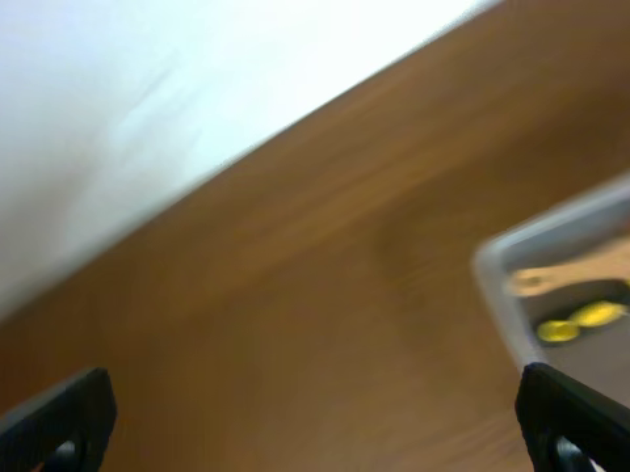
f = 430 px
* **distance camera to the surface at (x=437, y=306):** 42.8 cm.
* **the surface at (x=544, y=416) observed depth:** 8.5 cm.
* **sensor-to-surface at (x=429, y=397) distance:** 41.3 cm.
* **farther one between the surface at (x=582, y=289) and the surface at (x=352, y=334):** The surface at (x=352, y=334).
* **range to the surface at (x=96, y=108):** 39.8 cm.
